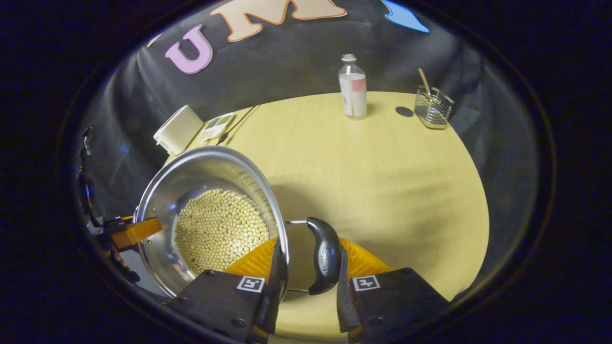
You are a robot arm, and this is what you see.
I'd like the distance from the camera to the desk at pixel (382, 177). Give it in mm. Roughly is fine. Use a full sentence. The distance between the camera and the desk at pixel (382, 177) comes out to 215 mm.
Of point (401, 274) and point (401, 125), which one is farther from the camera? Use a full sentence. Comparing point (401, 125) with point (401, 274), the object at greater depth is point (401, 125).
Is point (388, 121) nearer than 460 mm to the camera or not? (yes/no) yes
